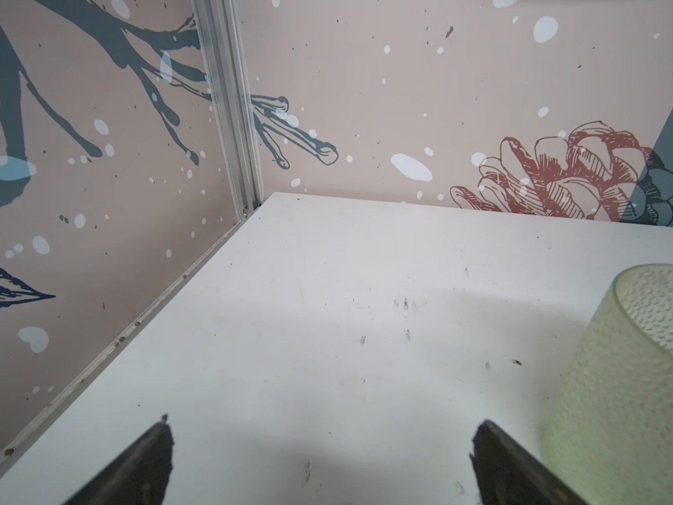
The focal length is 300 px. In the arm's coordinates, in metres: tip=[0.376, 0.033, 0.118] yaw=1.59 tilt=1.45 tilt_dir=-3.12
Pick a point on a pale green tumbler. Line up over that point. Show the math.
Pale green tumbler: at (647, 442)
Going straight down, the gripper lands: below the image
Error right in the image: about 0.130 m
Error up in the image: about 0.013 m
Image right, in the arm's axes = (cos(yaw), sin(yaw)) = (cos(1.59), sin(1.59)) = (-0.019, 1.000)
Image up, in the arm's axes = (-sin(yaw), cos(yaw)) = (-1.000, -0.019)
Move = error right * image right + error up * image up = 0.130 * (-0.019, 1.000) + 0.013 * (-1.000, -0.019) = (-0.015, 0.130) m
Goal = tip + move = (0.376, 0.033) + (-0.015, 0.130) = (0.361, 0.163) m
Length of the move = sqrt((-0.015)^2 + 0.130^2) = 0.131 m
Already lined up (within 0.02 m)? 0.131 >= 0.02, so no
